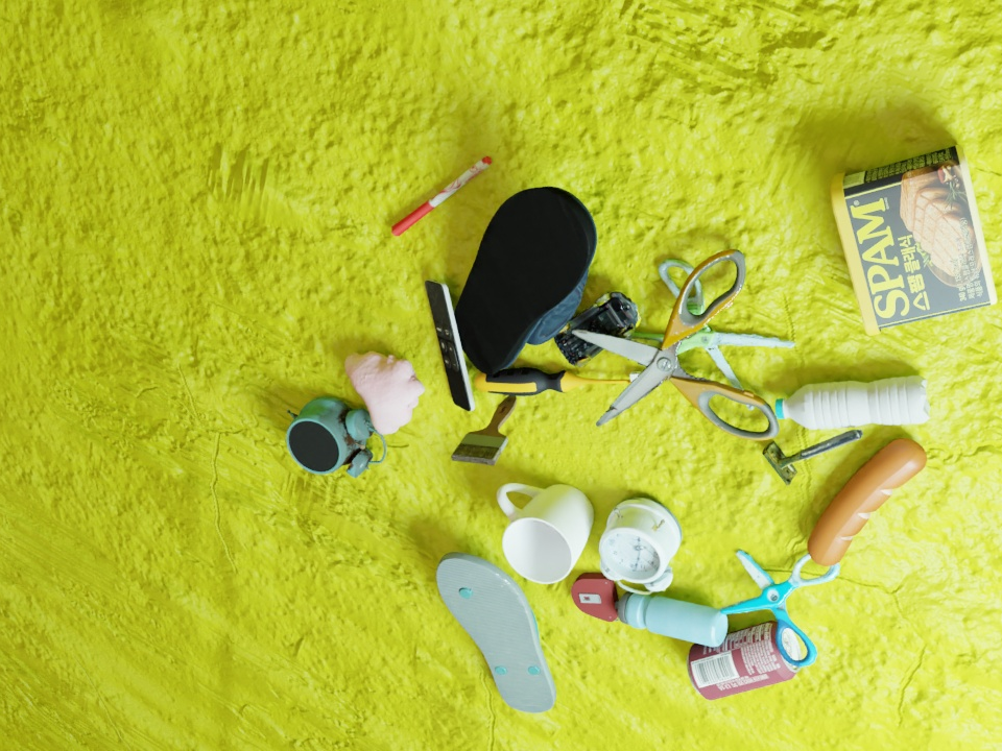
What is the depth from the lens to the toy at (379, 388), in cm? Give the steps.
Edges: (355, 353), (395, 432)
True span across the view ~ 10.0 cm
Apparent span = sqrt((395 - 355)**2 + (432 - 353)**2) = 89 px
Focal length ~ 960 px
Distance from the camera = focal length * true span / apparent span = 960 * 10.0 / 89 = 107.9 cm
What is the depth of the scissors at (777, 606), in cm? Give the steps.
Edges: (809, 554), (782, 656)
True span across the view ~ 11.0 cm
Apparent span = sqrt((809 - 782)**2 + (656 - 554)**2) = 106 px
Distance from the camera = focal length * true span / apparent span = 960 * 11.0 / 106 = 99.6 cm
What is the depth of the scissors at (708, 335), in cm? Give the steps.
Edges: (661, 280), (793, 343)
True span across the view ~ 14.3 cm
Apparent span = sqrt((793 - 661)**2 + (343 - 280)**2) = 146 px
Distance from the camera = focal length * true span / apparent span = 960 * 14.3 / 146 = 94.0 cm
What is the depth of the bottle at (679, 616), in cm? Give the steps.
Edges: (617, 604), (727, 631)
True span across the view ~ 12.4 cm
Apparent span = sqrt((727 - 617)**2 + (631 - 604)**2) = 113 px
Distance from the camera = focal length * true span / apparent span = 960 * 12.4 / 113 = 105.3 cm
